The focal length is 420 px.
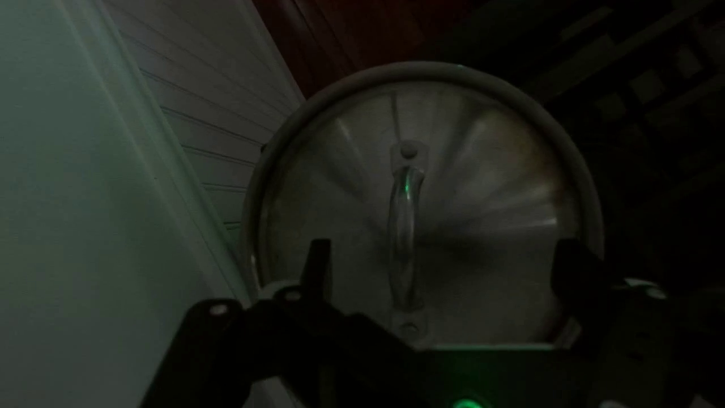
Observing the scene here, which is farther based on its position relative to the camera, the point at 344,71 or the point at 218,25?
the point at 344,71

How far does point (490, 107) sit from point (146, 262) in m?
0.255

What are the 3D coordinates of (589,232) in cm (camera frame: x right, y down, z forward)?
(10.9, 1.3, 20.1)

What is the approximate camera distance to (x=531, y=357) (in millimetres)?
93

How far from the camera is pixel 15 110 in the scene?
26.8 centimetres

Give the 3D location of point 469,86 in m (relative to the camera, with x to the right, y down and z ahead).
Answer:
(0.052, -0.059, 0.205)

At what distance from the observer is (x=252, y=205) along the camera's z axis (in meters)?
0.218

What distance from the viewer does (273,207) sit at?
220mm

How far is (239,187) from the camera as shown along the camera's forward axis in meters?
0.475

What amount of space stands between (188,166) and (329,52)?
1102mm

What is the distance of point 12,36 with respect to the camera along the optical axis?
30.1cm

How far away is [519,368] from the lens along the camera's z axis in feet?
0.295

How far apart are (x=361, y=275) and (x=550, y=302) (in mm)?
93

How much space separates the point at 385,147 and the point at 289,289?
0.109 m

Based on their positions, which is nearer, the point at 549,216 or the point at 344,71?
the point at 549,216

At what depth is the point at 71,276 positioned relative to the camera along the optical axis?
24.0 centimetres

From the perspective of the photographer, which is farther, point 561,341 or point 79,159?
point 79,159

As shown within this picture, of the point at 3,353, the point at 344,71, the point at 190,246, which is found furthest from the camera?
the point at 344,71

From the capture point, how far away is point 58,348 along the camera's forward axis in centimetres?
21.3

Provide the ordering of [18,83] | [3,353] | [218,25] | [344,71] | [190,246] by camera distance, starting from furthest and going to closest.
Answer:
[344,71] > [218,25] > [190,246] > [18,83] > [3,353]

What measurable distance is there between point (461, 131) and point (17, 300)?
0.237m

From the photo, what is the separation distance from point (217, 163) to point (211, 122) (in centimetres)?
7.7

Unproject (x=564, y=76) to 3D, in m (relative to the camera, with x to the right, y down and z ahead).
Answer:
(0.137, -0.089, 0.286)
